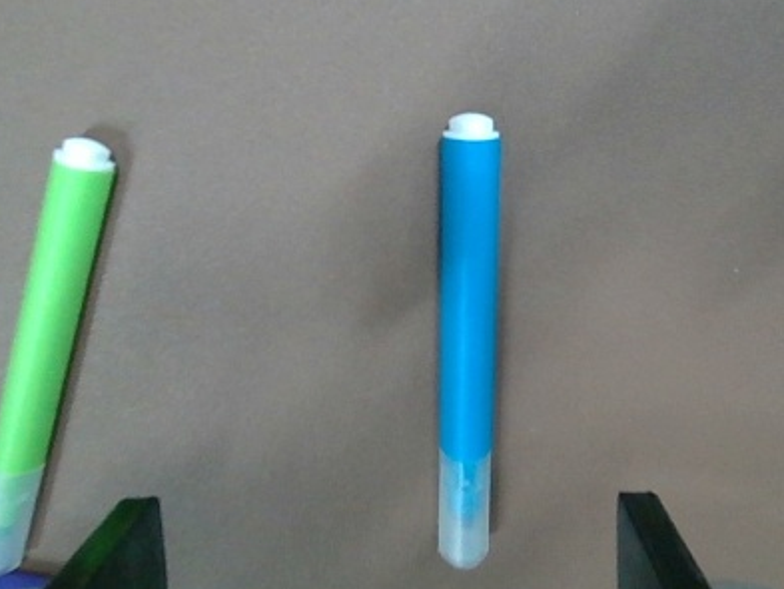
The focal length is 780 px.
End to end, the blue marker at x=469, y=142 spans about 13.6 cm.
The true width of the blue marker at x=469, y=142 is 1.5 cm.
